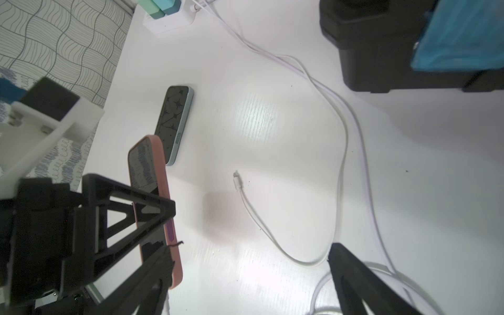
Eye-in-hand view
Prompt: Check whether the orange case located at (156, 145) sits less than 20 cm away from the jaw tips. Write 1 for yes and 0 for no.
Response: 1

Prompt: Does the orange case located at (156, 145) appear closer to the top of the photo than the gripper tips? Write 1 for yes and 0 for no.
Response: 1

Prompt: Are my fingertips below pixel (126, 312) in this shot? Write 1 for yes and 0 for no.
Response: 0

